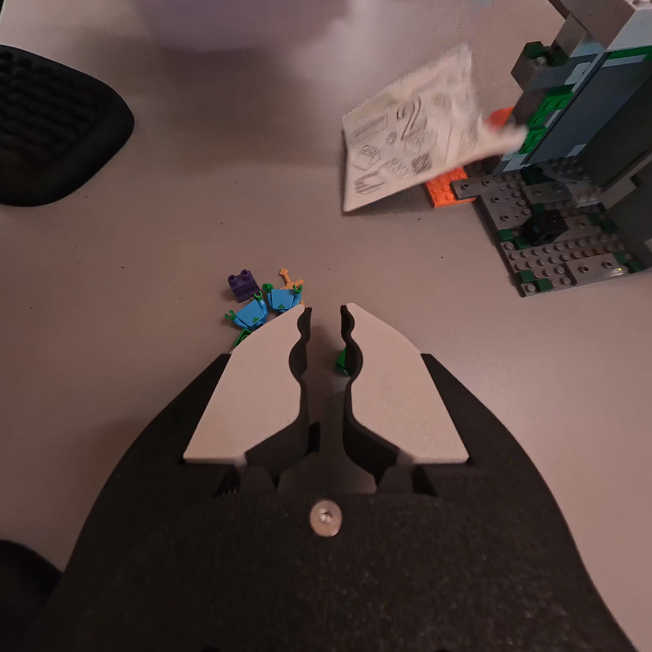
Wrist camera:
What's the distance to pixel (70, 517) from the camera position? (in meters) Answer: 0.136 meters
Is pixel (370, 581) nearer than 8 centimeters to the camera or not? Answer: Yes
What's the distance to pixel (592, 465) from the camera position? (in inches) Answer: 5.7 inches
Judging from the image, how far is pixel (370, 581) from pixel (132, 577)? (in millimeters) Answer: 37 millimeters
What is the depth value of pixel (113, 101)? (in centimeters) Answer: 21.7 centimeters
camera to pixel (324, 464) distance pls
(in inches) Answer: 5.7 inches
